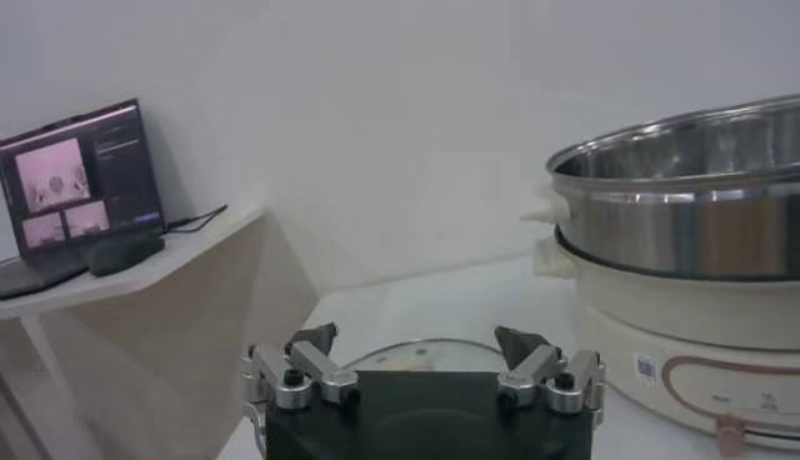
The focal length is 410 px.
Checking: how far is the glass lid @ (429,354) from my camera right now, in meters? 0.56 metres
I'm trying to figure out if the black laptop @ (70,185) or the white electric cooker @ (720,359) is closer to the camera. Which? the white electric cooker
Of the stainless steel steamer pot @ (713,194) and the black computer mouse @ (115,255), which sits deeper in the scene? the black computer mouse
